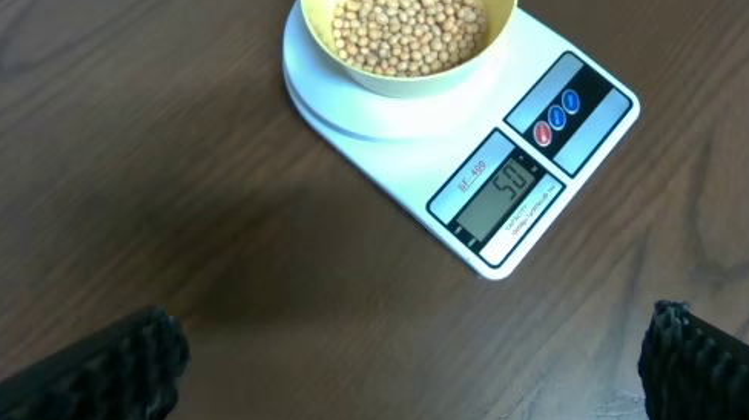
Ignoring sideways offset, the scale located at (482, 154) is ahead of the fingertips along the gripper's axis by 20 centimetres.
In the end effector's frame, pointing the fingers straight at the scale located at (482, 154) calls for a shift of 4 centimetres to the right and 6 centimetres down.
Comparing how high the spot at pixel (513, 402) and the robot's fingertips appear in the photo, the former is lower.
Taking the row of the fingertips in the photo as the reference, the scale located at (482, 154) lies above it.
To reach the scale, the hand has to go right.
